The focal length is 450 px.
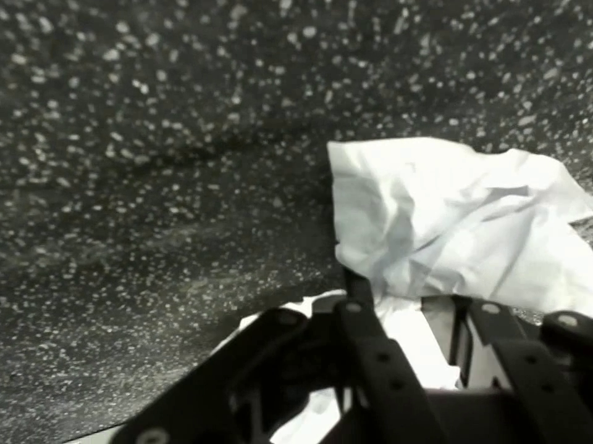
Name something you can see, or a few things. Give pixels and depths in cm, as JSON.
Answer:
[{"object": "counter", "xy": [102, 185], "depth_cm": 13.0}]

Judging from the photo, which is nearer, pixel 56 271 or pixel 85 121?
pixel 85 121

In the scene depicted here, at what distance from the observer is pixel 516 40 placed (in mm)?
108

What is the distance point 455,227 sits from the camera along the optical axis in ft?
0.48

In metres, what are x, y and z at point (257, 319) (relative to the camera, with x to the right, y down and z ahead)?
(-0.010, 0.026, 0.119)

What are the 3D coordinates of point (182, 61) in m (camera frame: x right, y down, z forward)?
(-0.025, -0.036, 0.102)

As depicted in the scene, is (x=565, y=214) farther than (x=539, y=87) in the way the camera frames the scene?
Yes

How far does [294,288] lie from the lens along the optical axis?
189 millimetres

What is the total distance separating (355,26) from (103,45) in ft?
0.18

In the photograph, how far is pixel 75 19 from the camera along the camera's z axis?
3.65 inches

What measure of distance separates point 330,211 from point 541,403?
0.282 ft

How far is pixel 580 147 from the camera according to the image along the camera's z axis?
0.14 m

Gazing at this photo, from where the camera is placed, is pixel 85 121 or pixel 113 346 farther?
pixel 113 346

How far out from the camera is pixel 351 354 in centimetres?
9.8

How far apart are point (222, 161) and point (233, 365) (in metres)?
0.06

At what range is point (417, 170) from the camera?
0.13 m

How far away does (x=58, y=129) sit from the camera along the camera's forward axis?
0.371 ft
